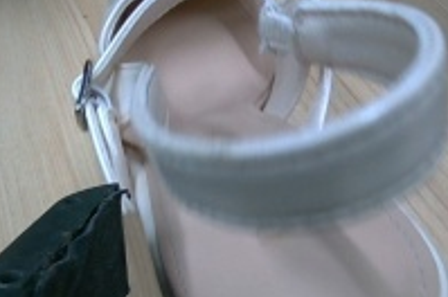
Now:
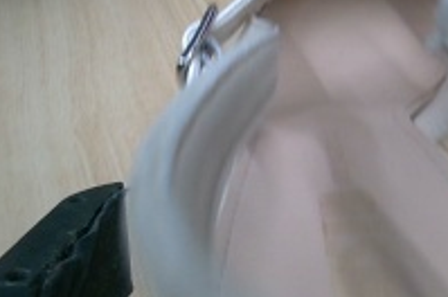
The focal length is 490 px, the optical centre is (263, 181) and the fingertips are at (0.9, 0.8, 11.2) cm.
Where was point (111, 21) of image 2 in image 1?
[9, 60]
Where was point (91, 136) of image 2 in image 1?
out of view
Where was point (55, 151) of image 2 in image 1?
out of view
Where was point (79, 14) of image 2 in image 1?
out of view
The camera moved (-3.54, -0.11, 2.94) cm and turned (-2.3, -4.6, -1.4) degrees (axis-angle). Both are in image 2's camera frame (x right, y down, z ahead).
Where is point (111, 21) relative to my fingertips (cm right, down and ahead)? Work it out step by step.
In image 1: (9, 60)
Lens distortion: small
With the camera's turn undone = (9, 60) rotated by (2.3, 4.6, 1.4) degrees = (58, 38)
Parallax in x = 58 - 111 = -53 px
Pixels from centre = 58 - 263 = -205 px
Depth = (focal length * move right - pixels from centre * move ahead) / parallax = (490 * (-3.54) - (-205) * 2.94) / (-53) = (-1734.6 - (-602.7)) / (-53) = -1131.9 / (-53) = 21.4 cm
Right of the camera = (x - centre x) * depth / focal length = (111 - 263) * 21.4 / 490 = -6.6 cm
Down from the camera = (y - centre y) * depth / focal length = (21 - 181) * 21.4 / 490 = -7.0 cm
Offset = (right, down, depth) - fingertips = (-6.6, -7.0, 21.4) - (0.9, 0.8, 11.2) = (-7.5, -7.8, 10.2) cm
Between the fingers? no
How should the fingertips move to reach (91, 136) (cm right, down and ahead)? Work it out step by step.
In image 1: out of view, so can't triangulate
Depth by eye: about 17.3 cm
Right of the camera = (x - centre x) * depth / focal length = (91 - 263) * 17.3 / 490 = -6.1 cm
Down from the camera = (y - centre y) * depth / focal length = (136 - 181) * 17.3 / 490 = -1.6 cm
Offset = (right, down, depth) - fingertips = (-6.1, -1.6, 17.3) - (0.9, 0.8, 11.2) = (-7.0, -2.4, 6.1) cm
Between the fingers? no
